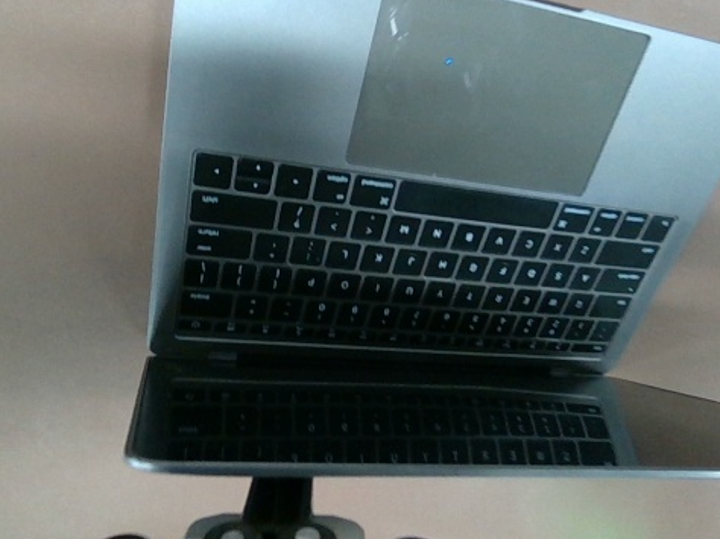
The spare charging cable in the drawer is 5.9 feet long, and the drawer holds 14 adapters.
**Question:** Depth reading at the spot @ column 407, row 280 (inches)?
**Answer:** 12.8 inches

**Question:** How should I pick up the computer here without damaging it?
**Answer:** Close the lid gently first, then lift it by the base with both hands.

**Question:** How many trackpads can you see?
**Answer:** Just one

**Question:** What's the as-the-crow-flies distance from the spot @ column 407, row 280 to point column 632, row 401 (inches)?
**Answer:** 6.6 inches

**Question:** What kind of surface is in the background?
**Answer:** A plain tan or light brown surface

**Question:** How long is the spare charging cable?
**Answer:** 5.9 feet

